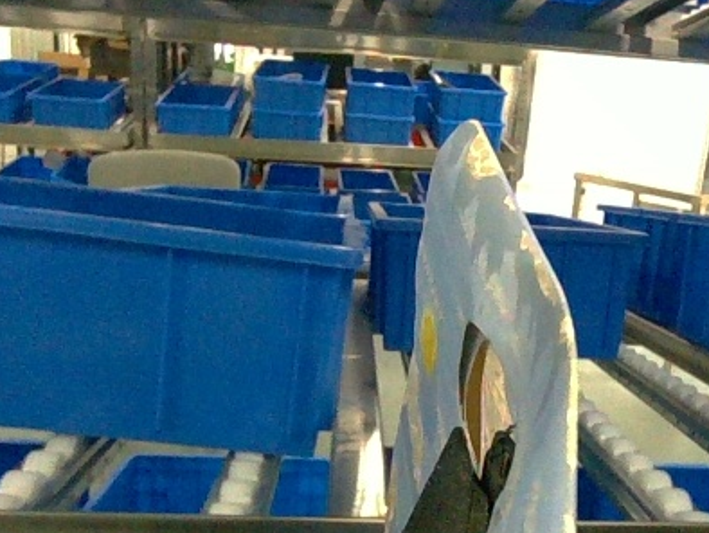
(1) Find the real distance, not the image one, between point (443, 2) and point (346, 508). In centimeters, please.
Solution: About 81.6 cm.
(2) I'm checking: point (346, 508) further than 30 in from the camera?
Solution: Nope.
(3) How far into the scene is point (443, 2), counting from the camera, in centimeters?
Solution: Maybe 107.9 cm.
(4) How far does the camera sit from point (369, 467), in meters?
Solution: Close to 0.563 m.
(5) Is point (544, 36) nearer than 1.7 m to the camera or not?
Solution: Yep.
